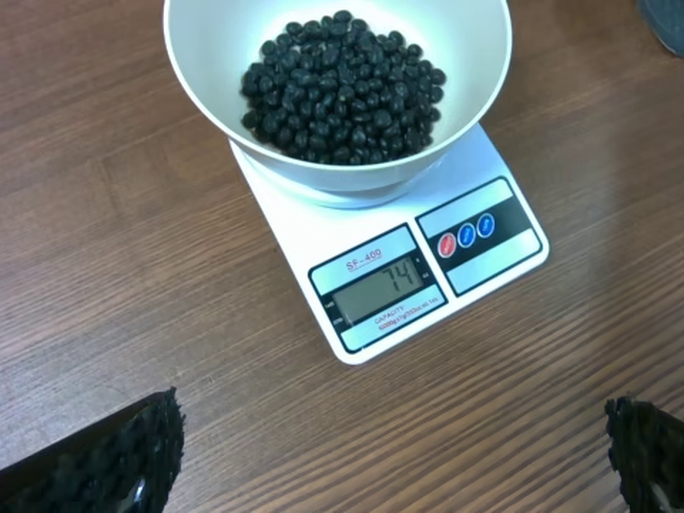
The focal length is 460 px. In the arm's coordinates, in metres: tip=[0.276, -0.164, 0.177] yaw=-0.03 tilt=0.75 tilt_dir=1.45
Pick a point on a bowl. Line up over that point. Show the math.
Bowl: at (217, 29)
Going straight down, the gripper lands at: (376, 405)
Gap right in the picture ≈ -0.096 m
Gap up in the picture ≈ 0.195 m
Picture right, in the arm's axes = (cos(yaw), sin(yaw)) = (cos(-0.03), sin(-0.03)) = (1.000, -0.030)
Picture up, in the arm's axes = (-sin(yaw), cos(yaw)) = (0.030, 1.000)
Move = gap right × picture right + gap up × picture up = -0.096 × (1.000, -0.030) + 0.195 × (0.030, 1.000) = (-0.090, 0.198) m
New position = tip + move = (0.276, -0.164) + (-0.090, 0.198) = (0.186, 0.034) m
Length of the move = √((-0.090)² + 0.198²) = 0.217 m
Lined up already (within 0.02 m)? 0.217 ≥ 0.02, so no
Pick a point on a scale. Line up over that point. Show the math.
Scale: at (403, 250)
Going straight down, the gripper lands at: (376, 405)
Gap right in the picture ≈ 0.013 m
Gap up in the picture ≈ 0.090 m
Picture right, in the arm's axes = (cos(yaw), sin(yaw)) = (cos(-0.03), sin(-0.03)) = (1.000, -0.030)
Picture up, in the arm's axes = (-sin(yaw), cos(yaw)) = (0.030, 1.000)
Move = gap right × picture right + gap up × picture up = 0.013 × (1.000, -0.030) + 0.090 × (0.030, 1.000) = (0.016, 0.090) m
New position = tip + move = (0.276, -0.164) + (0.016, 0.090) = (0.292, -0.074) m
Length of the move = √(0.016² + 0.090²) = 0.091 m
Lined up already (within 0.02 m)? 0.091 ≥ 0.02, so no
